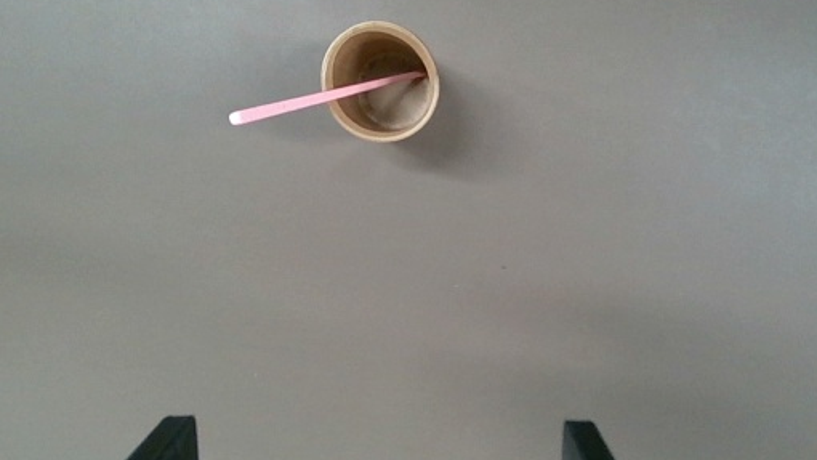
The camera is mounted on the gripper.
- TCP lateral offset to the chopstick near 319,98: 58 mm to the left
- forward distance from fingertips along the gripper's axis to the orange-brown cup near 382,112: 399 mm
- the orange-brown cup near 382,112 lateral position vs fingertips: 25 mm to the left
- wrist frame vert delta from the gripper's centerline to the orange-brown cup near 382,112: 99 mm up
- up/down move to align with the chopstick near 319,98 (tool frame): 103 mm up
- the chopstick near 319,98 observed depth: 409 mm
